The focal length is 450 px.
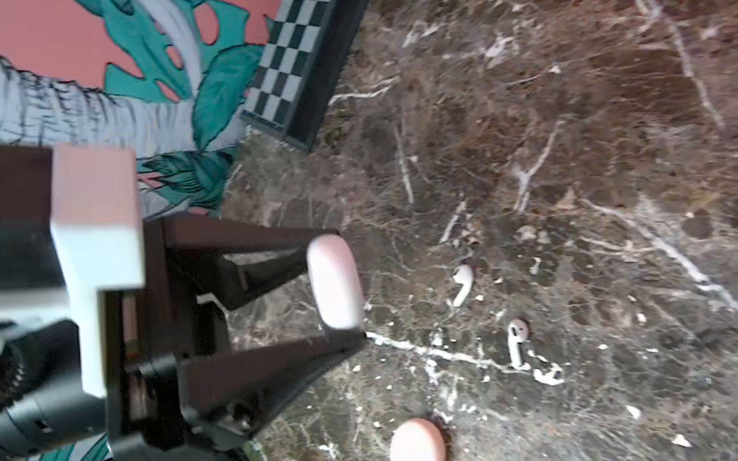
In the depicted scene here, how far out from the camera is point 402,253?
0.421 meters

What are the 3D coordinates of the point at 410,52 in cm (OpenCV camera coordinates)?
(4.5, -16.7, 48.5)

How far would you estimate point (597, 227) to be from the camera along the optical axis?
0.300 meters

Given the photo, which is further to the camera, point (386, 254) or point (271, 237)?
point (386, 254)

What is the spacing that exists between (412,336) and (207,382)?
9.28 inches

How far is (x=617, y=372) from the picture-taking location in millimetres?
265

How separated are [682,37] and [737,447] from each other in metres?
0.241

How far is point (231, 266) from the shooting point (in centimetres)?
24.1

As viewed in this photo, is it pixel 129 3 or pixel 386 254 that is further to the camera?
pixel 129 3

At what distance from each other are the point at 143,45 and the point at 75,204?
60.1cm

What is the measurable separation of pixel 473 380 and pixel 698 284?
165mm

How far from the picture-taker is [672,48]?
0.297m

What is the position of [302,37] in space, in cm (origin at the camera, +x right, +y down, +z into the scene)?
(-7.4, -20.7, 56.8)

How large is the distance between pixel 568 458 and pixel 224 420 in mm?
220

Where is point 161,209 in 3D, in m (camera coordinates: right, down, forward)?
(-0.303, -0.024, 0.708)

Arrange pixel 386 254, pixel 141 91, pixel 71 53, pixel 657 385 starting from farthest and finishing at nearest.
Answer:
pixel 141 91, pixel 71 53, pixel 386 254, pixel 657 385

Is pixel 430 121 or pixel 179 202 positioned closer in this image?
pixel 430 121

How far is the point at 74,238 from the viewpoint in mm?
127

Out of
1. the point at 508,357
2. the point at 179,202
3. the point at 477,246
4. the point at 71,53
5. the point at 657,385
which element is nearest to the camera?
the point at 657,385

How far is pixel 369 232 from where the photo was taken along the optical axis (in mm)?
462

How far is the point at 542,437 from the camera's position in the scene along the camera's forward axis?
0.940ft

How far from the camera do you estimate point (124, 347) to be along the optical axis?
0.622ft

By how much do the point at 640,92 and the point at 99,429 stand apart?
0.364m
